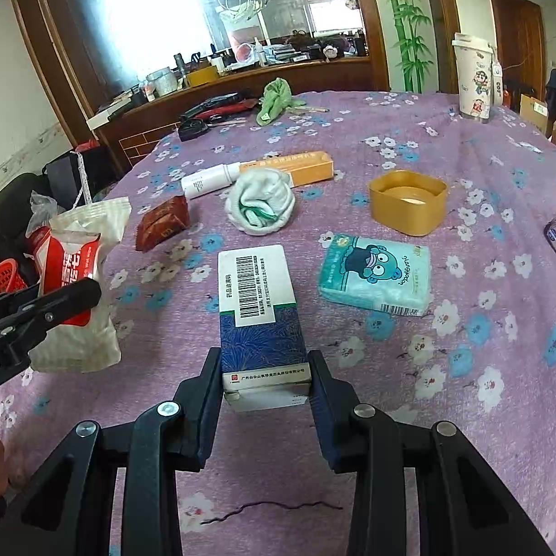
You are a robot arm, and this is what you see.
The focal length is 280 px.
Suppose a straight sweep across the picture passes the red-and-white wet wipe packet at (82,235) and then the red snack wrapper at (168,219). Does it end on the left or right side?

right

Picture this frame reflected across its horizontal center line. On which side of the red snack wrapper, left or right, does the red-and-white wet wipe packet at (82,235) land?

left

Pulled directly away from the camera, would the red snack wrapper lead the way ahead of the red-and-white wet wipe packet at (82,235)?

yes

